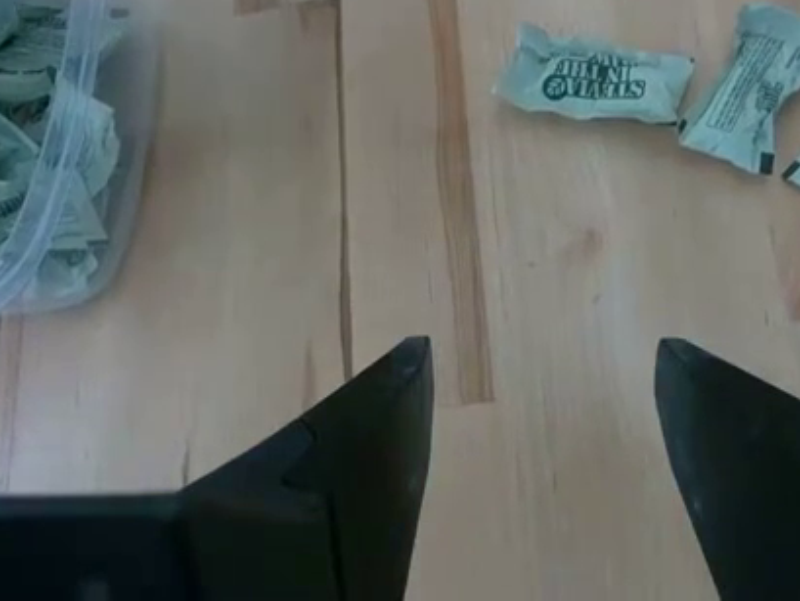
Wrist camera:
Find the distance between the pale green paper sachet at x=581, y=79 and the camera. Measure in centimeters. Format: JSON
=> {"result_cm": 20.5}
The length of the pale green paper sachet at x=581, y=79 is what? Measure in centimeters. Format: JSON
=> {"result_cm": 5.7}
